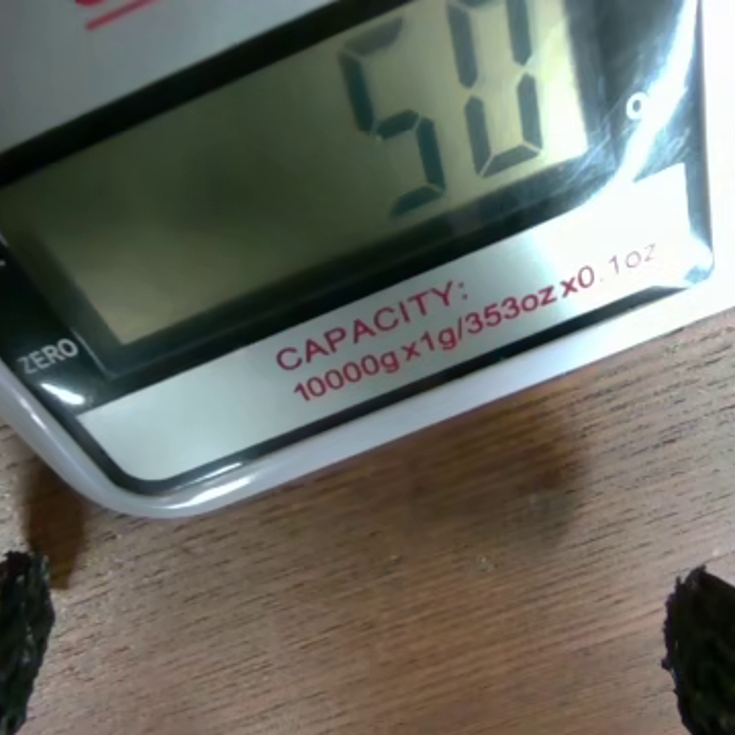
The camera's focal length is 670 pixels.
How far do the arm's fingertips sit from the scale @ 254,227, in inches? 2.3in
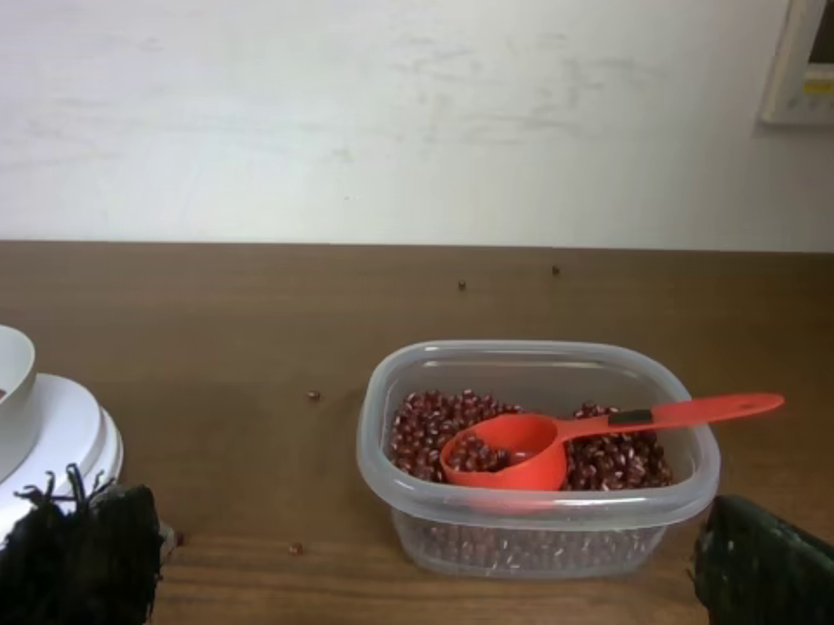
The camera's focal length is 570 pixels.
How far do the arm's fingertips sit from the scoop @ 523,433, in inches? 7.6in
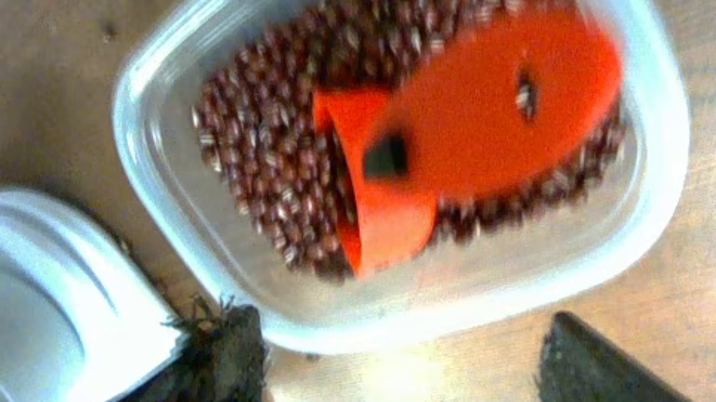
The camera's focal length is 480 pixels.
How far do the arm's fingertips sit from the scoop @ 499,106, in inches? 2.2in
